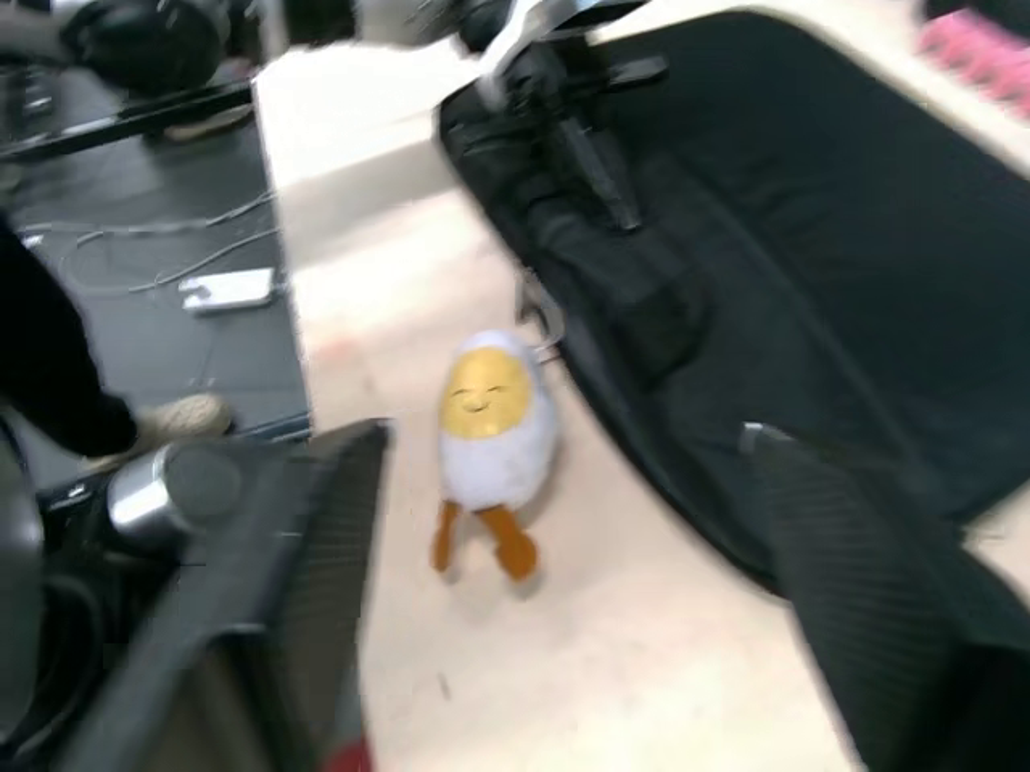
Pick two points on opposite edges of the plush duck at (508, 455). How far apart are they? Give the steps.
Actual size ~ 5.0 cm
Opposite edges: (440, 446), (552, 461)
Size in pixels = sqrt((552 - 440)**2 + (461 - 446)**2) = 113 px
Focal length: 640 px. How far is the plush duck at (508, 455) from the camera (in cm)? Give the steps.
Depth = focal length * actual size / size in pixels = 640 * 5.0 / 113 = 28.3 cm
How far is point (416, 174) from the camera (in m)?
0.42
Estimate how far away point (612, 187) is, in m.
0.33
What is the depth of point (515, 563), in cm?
26.5
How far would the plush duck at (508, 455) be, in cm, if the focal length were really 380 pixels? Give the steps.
Depth = focal length * actual size / size in pixels = 380 * 5.0 / 113 = 16.8 cm
